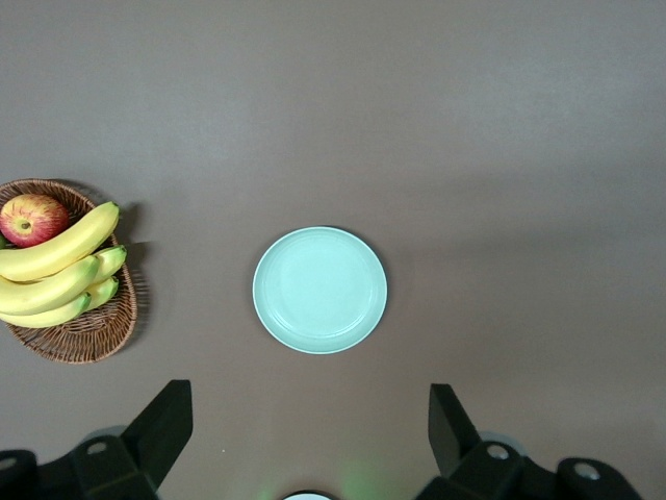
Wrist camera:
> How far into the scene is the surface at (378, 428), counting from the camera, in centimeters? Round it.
69 cm
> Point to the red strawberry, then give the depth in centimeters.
Not visible
